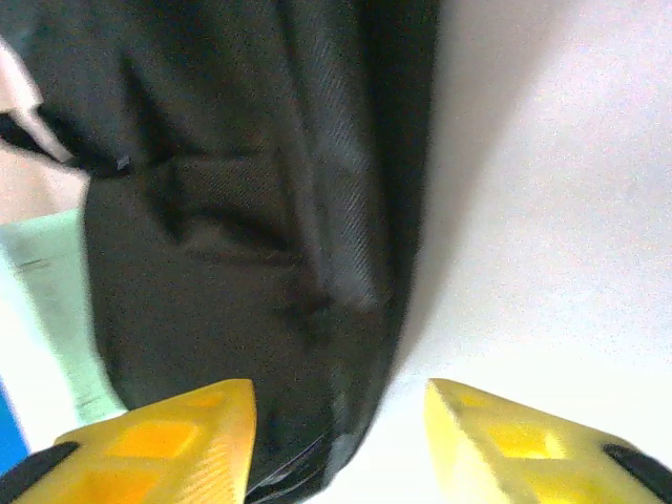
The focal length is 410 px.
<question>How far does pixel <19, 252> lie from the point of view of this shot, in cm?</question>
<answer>approximately 40.6cm</answer>
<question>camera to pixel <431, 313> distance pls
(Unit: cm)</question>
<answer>approximately 15.9cm</answer>
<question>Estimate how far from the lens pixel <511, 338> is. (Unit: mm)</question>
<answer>approximately 138mm</answer>
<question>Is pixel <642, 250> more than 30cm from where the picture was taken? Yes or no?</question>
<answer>no</answer>
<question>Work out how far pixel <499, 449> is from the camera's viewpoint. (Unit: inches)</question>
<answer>approximately 2.5in</answer>
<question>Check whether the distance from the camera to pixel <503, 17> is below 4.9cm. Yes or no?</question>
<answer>no</answer>
